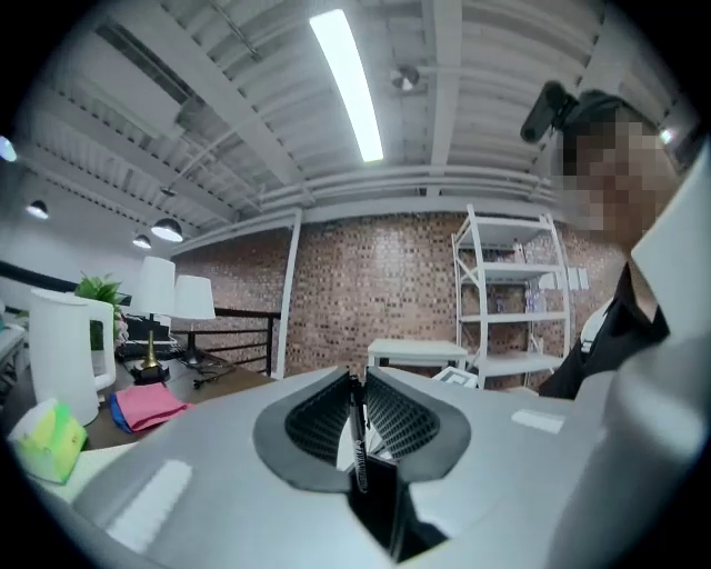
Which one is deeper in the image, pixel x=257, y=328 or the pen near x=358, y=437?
pixel x=257, y=328

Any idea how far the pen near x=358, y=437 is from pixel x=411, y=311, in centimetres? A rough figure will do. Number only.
193

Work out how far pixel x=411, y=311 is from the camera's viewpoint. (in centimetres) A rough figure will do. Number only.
190

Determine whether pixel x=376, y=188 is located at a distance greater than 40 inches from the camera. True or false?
true

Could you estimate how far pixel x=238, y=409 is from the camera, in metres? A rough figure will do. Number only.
0.05

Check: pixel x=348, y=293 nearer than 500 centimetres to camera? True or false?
true

